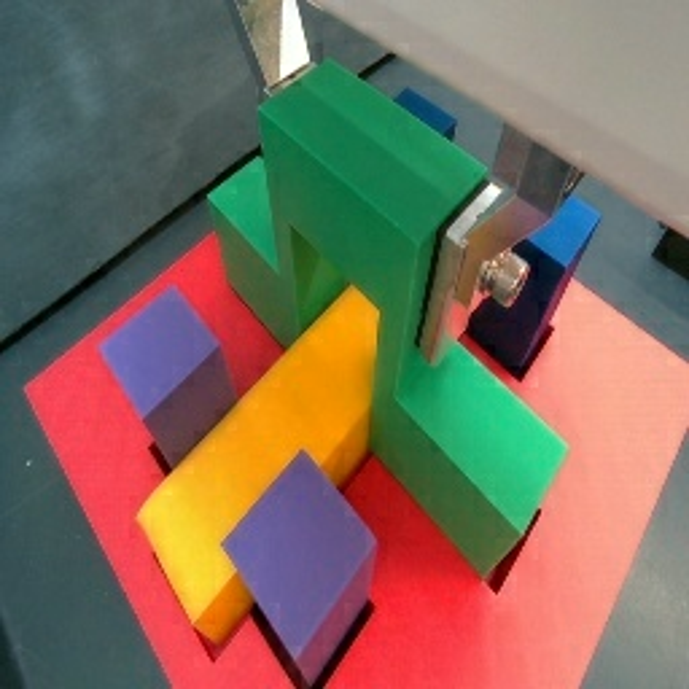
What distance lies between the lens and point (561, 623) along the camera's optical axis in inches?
5.92

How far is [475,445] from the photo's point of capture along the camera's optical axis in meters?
0.14

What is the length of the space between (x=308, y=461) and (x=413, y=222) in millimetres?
55

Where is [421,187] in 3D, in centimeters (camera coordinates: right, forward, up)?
(2.2, 10.9, 3.1)

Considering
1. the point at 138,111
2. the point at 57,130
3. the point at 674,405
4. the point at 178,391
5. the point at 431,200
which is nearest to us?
the point at 431,200

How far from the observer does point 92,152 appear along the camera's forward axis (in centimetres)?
29.0

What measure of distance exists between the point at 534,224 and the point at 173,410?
0.11 meters

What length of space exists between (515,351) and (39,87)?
0.32 metres

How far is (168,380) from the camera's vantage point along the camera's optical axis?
0.430 ft

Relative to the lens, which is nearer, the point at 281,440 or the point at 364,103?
the point at 364,103

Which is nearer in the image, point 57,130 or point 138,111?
point 57,130

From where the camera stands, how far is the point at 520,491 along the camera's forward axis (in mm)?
128

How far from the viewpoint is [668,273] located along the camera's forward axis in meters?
0.30

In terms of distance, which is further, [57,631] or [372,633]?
[57,631]

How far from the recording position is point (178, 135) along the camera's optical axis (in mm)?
319

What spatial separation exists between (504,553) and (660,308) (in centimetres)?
23.4

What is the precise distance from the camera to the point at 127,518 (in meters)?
0.17

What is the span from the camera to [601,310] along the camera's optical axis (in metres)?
0.21

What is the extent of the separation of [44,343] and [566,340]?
1.033ft

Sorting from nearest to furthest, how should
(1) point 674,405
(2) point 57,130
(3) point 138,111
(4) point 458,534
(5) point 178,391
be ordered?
(5) point 178,391
(4) point 458,534
(1) point 674,405
(2) point 57,130
(3) point 138,111

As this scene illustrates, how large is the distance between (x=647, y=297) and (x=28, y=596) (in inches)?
15.53

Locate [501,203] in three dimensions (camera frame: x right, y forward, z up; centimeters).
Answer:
(3.8, 9.6, 2.5)

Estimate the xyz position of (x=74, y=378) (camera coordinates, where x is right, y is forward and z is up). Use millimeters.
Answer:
(-125, 200, -11)
